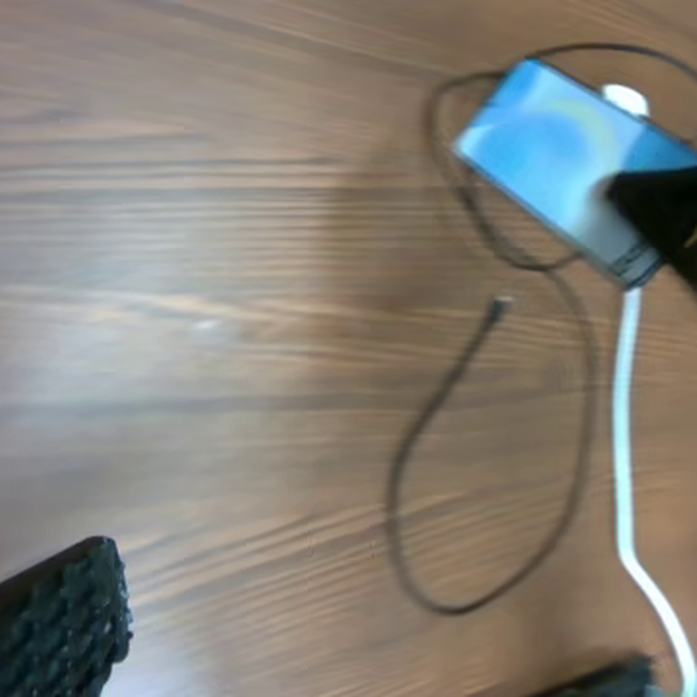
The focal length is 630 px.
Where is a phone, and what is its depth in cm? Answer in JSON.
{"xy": [550, 142], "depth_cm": 36.5}
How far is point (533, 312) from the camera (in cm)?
62.9
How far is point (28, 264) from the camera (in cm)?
39.3
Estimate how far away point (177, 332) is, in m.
0.44
